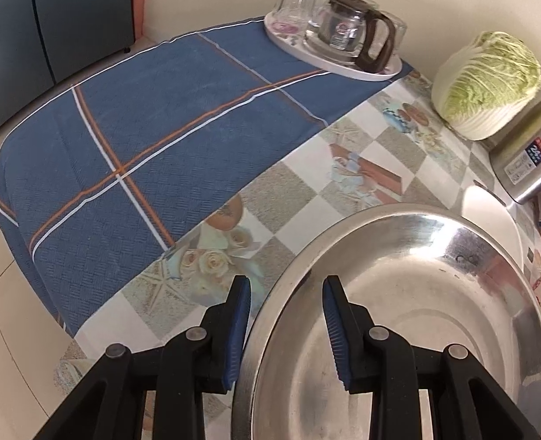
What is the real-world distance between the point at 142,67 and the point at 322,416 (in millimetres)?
412

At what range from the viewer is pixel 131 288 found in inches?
7.10

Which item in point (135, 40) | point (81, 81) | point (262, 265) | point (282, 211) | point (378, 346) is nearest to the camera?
point (378, 346)

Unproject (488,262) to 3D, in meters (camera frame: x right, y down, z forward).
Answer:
(0.158, 0.032, 0.146)

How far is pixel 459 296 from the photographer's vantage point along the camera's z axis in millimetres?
153

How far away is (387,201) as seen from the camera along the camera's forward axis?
0.263 meters

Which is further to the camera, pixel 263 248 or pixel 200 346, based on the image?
pixel 263 248

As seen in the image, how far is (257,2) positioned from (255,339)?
0.836 m

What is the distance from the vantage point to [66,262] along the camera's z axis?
0.175 m

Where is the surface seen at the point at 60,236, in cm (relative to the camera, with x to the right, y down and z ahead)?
(-18.4, 1.5, 18.2)

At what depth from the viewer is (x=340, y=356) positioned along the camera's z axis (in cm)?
7.9

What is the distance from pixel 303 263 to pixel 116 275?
0.491 feet

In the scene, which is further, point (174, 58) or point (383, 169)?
point (174, 58)

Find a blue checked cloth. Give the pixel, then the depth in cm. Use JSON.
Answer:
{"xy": [154, 132], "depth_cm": 25.0}

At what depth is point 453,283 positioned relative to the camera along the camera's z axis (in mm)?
156

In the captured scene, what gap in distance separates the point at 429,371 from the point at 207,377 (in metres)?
0.067

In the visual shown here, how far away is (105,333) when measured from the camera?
0.160 metres

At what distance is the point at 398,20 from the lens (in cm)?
36.0

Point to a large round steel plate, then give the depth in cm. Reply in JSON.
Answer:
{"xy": [417, 308], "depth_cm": 14.8}
